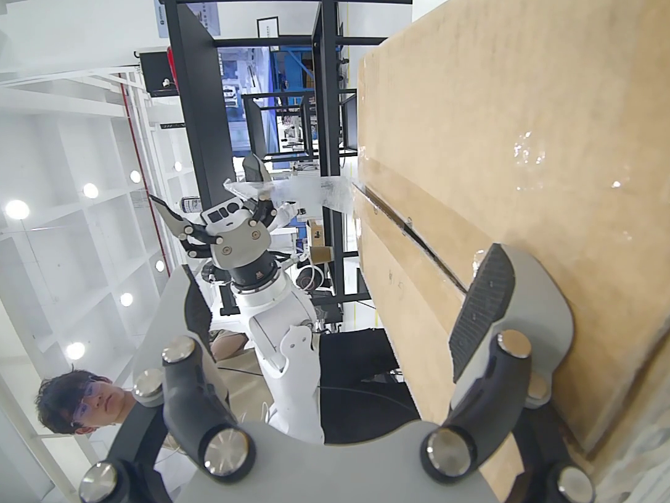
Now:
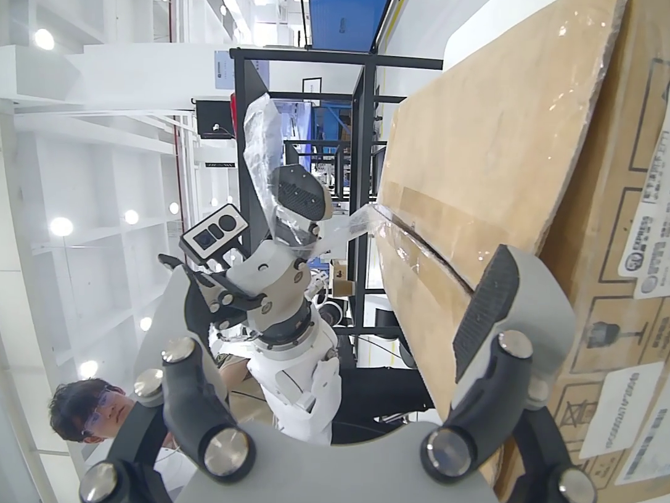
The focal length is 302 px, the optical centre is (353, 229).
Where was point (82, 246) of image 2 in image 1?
[44, 228]
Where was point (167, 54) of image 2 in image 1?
[101, 2]
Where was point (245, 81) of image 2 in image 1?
[181, 30]
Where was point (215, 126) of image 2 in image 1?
[165, 81]
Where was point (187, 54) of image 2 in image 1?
[124, 0]
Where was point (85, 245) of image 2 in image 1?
[46, 226]
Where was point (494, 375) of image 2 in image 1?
on the gripper
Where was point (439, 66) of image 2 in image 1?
[409, 1]
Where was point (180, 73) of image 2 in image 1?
[117, 24]
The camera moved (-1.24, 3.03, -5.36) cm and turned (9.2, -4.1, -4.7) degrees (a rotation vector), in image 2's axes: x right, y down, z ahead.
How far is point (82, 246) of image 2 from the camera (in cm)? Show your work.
In image 1: (44, 228)
Lens distortion: too large to triangulate
Depth ≈ 362.1 cm
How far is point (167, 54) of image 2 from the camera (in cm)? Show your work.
In image 1: (101, 2)
Lens distortion: too large to triangulate
Depth ≈ 305.8 cm
